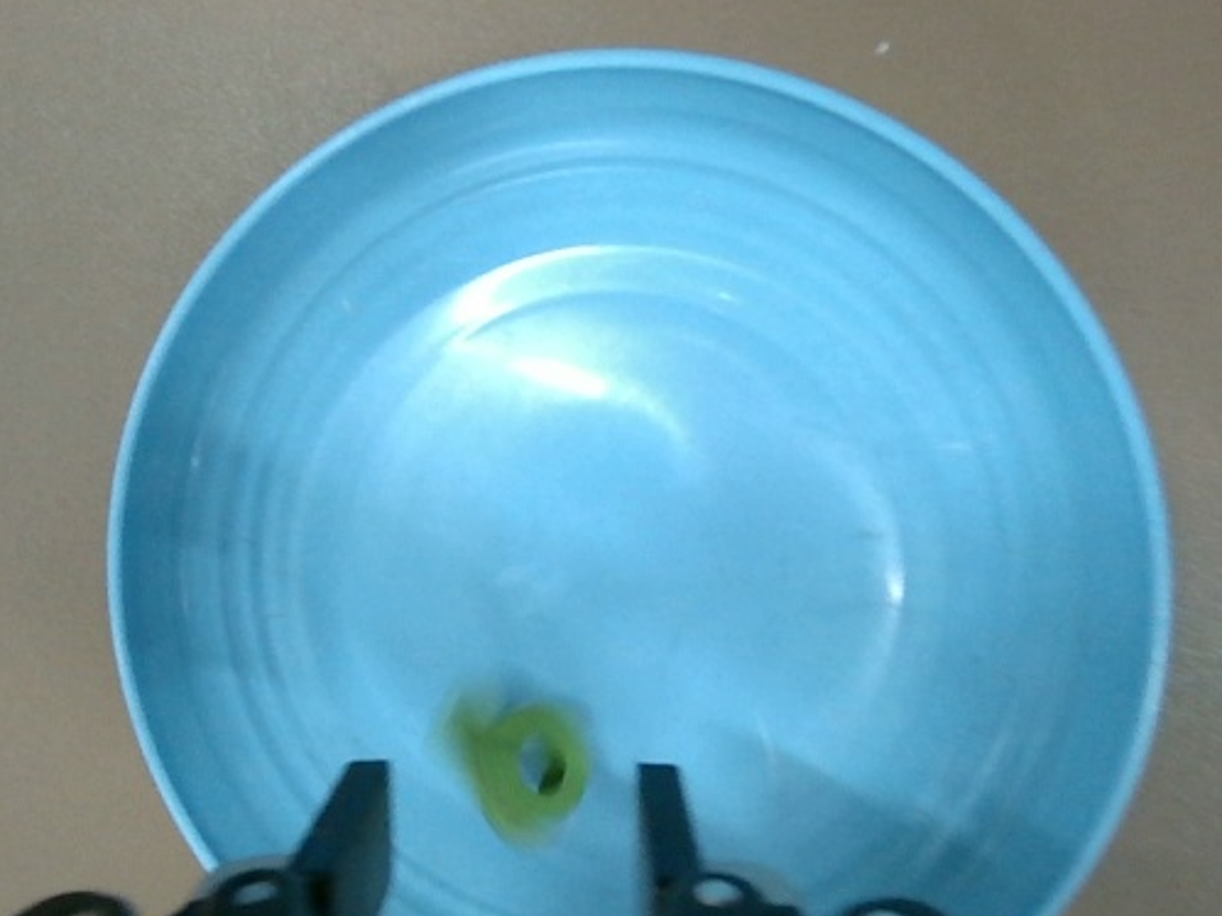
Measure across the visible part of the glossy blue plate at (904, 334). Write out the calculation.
Actual size ≈ 19.6 cm
Edge pixels: (121, 671), (1141, 417)
Apparent size = √((1141 − 121)² + (671 − 417)²) = 1051 px
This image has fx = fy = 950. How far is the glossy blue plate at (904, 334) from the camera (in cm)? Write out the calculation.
Depth = focal length × actual size / apparent size = 950 × 19.6 / 1051 = 17.7 cm
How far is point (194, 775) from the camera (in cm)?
20.0
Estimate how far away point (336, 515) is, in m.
0.205
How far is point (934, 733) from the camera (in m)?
0.186
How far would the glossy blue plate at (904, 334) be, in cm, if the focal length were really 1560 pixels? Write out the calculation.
Depth = focal length × actual size / apparent size = 1560 × 19.6 / 1051 = 29.1 cm
